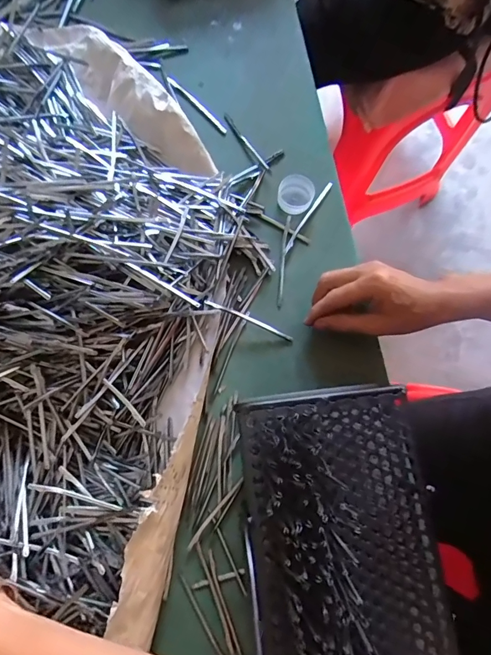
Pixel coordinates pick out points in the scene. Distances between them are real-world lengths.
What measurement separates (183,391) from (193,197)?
0.219 metres

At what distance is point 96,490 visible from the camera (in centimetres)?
37.9

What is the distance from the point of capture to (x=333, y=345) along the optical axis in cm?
44.9

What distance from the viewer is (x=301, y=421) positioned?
0.339 meters

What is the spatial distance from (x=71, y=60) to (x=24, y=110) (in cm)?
9.0

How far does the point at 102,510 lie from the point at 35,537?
63 mm

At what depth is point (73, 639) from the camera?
0.266 m

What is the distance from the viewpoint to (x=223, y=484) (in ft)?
1.349

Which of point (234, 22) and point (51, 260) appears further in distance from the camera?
point (234, 22)

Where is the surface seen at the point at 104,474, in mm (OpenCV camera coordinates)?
(-136, 142, 380)

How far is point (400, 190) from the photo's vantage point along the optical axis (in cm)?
102.5

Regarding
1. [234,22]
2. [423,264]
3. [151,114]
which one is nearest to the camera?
[151,114]

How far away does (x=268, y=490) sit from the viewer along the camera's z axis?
0.334 metres

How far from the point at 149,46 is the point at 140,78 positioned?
103 millimetres

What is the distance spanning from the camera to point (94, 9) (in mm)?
540

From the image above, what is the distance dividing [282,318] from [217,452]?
15.8cm

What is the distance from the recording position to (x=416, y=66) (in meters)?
0.680

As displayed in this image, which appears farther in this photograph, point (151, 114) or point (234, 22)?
point (234, 22)

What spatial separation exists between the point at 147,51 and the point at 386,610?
2.120 feet

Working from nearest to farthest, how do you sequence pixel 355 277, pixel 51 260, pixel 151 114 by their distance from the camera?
pixel 51 260, pixel 355 277, pixel 151 114

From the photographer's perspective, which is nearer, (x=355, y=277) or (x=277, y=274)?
(x=355, y=277)

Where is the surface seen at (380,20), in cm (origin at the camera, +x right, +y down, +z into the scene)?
(19.4, -44.7, 60.0)

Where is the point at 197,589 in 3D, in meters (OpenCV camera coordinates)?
(-0.048, 0.256, 0.394)
